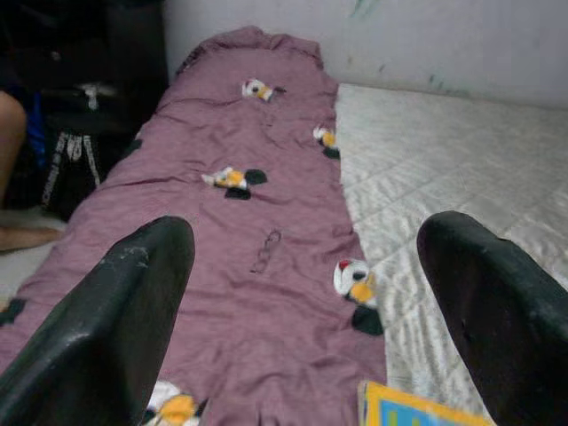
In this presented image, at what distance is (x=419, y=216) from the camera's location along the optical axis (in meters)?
0.73

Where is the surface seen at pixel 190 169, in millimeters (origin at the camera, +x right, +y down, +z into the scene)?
(-196, -90, 747)

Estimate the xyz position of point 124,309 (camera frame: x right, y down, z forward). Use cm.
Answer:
(-2.7, 1.6, 6.1)

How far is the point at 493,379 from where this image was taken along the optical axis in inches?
2.76

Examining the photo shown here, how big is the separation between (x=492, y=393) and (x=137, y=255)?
76 mm

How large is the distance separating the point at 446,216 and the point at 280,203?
0.59m

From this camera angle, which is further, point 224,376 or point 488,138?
point 488,138

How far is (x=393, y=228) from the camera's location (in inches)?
27.31

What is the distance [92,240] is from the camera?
22.32 inches

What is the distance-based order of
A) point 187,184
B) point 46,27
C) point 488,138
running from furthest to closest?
1. point 488,138
2. point 46,27
3. point 187,184

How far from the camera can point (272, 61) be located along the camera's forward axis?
3.766 feet

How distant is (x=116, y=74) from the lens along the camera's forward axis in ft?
3.25

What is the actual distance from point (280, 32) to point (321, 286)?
1.01 m

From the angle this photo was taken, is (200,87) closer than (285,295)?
No

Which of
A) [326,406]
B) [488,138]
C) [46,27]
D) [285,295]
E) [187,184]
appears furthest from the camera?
[488,138]

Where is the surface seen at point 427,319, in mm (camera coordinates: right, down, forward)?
(211, 157, 534)

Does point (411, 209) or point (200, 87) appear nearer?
point (411, 209)

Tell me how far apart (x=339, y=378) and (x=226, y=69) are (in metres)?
0.94

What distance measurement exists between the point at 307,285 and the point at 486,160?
2.310 ft

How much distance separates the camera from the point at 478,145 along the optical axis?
40.14 inches

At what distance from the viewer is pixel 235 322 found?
46.9cm

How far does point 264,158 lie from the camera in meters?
0.81

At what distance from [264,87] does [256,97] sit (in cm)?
6.1
